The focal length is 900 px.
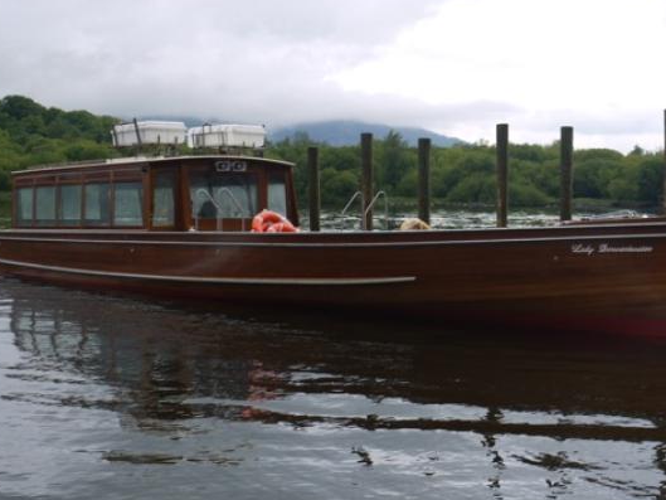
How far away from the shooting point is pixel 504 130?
18.4 metres

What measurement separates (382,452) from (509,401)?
2.21 metres

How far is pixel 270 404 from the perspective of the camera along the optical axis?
9.11 metres

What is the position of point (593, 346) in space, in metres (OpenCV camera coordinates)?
(3.49, 1.30, 12.09)

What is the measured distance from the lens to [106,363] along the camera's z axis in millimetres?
11182

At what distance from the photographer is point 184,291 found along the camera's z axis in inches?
641

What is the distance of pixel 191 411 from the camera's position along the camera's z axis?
8.87 metres

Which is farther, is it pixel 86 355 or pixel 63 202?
pixel 63 202

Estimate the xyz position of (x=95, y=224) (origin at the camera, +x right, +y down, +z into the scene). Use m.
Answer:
(-4.74, -0.50, 17.91)

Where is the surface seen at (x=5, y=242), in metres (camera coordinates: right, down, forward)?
(-7.78, -0.18, 21.37)

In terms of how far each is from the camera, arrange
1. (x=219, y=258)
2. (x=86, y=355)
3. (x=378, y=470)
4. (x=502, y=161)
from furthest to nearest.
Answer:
(x=502, y=161) → (x=219, y=258) → (x=86, y=355) → (x=378, y=470)

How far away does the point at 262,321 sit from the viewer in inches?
559

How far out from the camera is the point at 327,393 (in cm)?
956

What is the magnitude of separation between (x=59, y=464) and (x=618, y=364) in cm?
690

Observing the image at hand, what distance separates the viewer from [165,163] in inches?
634

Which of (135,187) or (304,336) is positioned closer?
(304,336)

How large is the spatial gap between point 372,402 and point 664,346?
5.09 meters

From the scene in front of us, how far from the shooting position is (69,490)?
6686 millimetres

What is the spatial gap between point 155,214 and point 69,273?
12.2 ft

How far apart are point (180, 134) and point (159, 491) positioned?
494 inches

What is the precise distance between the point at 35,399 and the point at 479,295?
6.31 meters

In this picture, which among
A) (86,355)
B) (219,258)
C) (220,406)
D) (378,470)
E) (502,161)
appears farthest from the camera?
(502,161)

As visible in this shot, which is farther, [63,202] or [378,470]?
[63,202]
